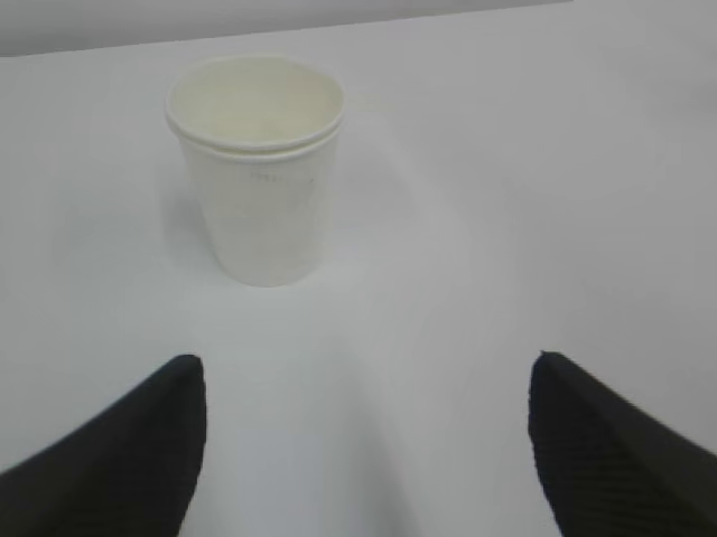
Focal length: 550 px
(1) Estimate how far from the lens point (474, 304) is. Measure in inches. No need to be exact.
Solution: 10 inches from the camera.
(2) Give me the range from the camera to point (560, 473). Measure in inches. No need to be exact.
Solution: Roughly 4 inches from the viewpoint.
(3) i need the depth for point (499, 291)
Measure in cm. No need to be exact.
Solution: The camera is 27 centimeters from point (499, 291).
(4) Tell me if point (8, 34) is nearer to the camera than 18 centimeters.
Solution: nope
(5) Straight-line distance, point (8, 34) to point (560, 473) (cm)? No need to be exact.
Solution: Straight line: 50 centimeters.
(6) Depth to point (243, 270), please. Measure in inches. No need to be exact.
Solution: About 10 inches from the camera.
